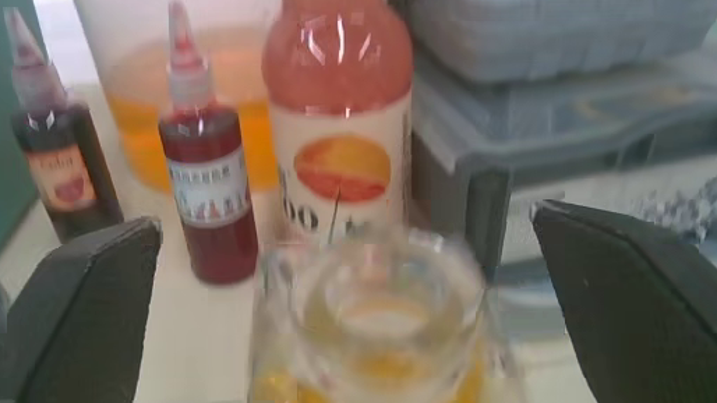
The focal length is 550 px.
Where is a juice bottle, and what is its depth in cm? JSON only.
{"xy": [339, 48], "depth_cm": 21.5}
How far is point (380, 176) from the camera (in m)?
0.228
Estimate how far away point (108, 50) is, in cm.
31.7
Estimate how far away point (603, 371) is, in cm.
7.9
